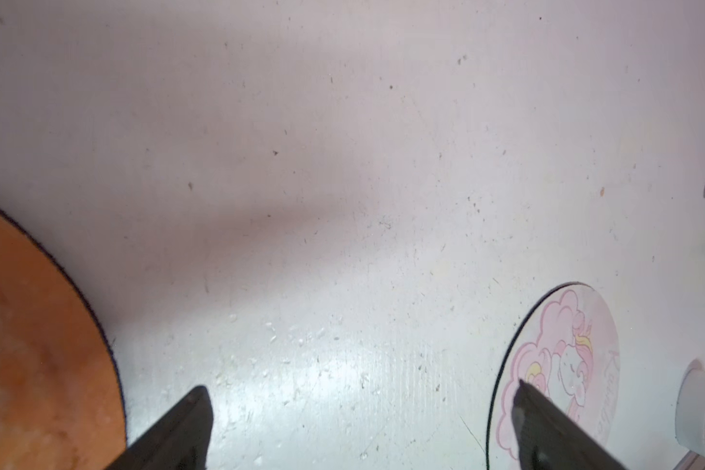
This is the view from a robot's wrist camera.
**Question:** How far do I need to slide sideways to line up with the orange coaster located at (11, 420), in m? Round it.
**Answer:** left by 0.11 m

